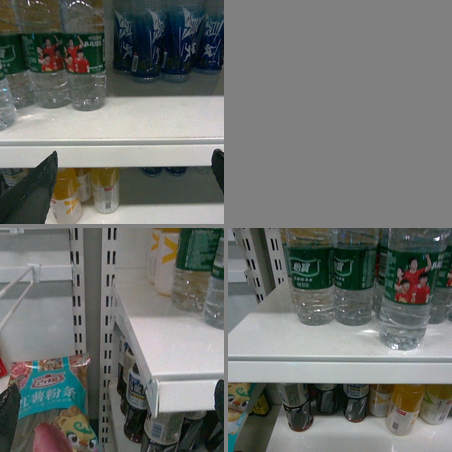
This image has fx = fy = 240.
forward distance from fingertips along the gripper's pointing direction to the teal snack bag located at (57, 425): 21.5 cm
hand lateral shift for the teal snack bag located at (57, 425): 7.2 cm left
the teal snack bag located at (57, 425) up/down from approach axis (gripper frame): 27.1 cm down
